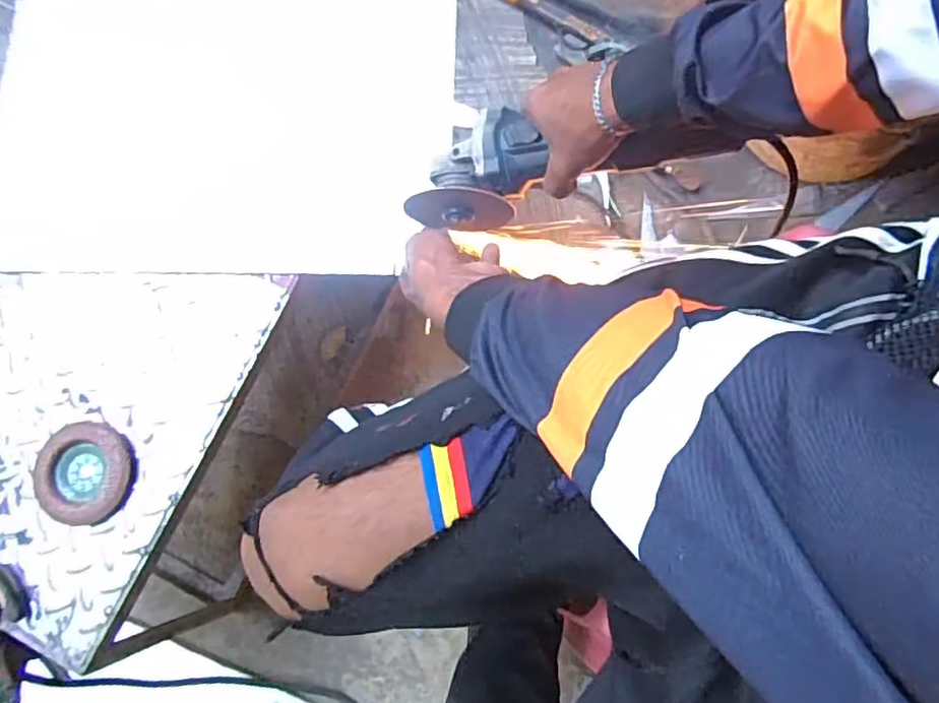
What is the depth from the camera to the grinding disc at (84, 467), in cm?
58.4
